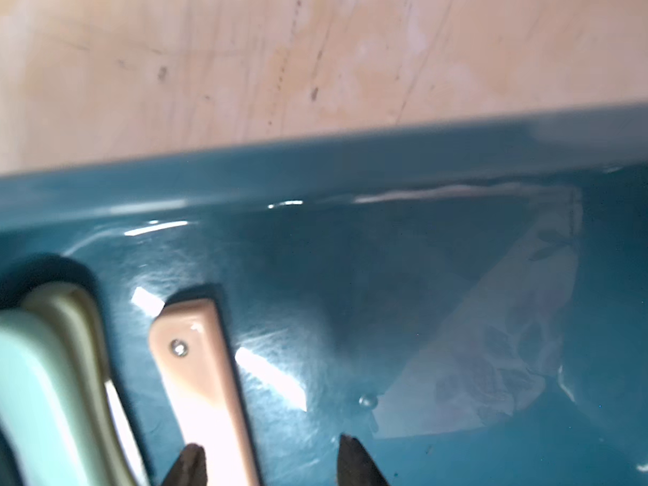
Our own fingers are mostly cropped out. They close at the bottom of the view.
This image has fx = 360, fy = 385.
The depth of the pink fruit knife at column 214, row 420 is 0.111 m.
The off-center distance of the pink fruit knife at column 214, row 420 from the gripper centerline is 0.019 m to the left.
